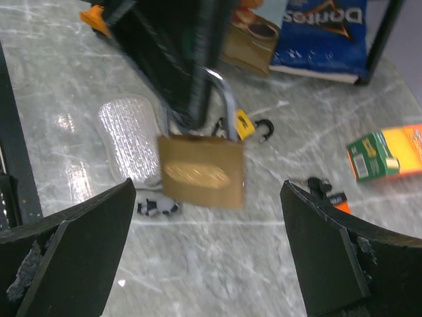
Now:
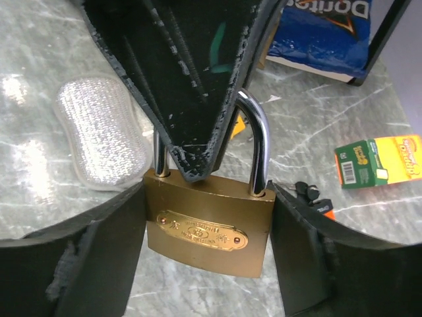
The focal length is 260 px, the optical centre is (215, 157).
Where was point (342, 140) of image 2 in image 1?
[353, 137]
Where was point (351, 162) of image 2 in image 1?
[361, 156]
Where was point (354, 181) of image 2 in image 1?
[366, 173]
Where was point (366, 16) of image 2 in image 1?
[360, 21]
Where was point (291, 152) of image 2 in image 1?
[301, 151]
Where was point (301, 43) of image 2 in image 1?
[300, 52]
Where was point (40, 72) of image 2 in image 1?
[84, 97]
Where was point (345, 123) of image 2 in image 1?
[355, 121]
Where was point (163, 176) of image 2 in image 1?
moved
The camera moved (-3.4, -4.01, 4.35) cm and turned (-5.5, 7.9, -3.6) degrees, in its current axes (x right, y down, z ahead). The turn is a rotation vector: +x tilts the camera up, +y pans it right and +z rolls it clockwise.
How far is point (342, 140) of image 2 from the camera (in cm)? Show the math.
Same point in image 1: (353, 137)
Lens distortion: small
Corrected for the turn = (353, 137) rotated by (5.5, -7.9, 3.6) degrees = (313, 121)
Shift in x = 313 - 342 = -29 px
Pixels from centre = 313 - 215 = 98 px
Depth = (focal length · move right - pixels from centre · move ahead) / shift = (260 · (-3.4) - 98 · 4.35) / (-29) = (-884 - 426.3) / (-29) = -1310.3 / (-29) = 45.2 cm
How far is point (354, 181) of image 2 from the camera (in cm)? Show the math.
Same point in image 1: (366, 173)
Lens distortion: small
Corrected for the turn = (366, 173) rotated by (5.5, -7.9, 3.6) degrees = (321, 155)
Shift in x = 321 - 354 = -33 px
Pixels from centre = 321 - 215 = 106 px
Depth = (focal length · move right - pixels from centre · move ahead) / shift = (260 · (-3.4) - 106 · 4.35) / (-33) = (-884 - 461.1) / (-33) = -1345.1 / (-33) = 40.8 cm
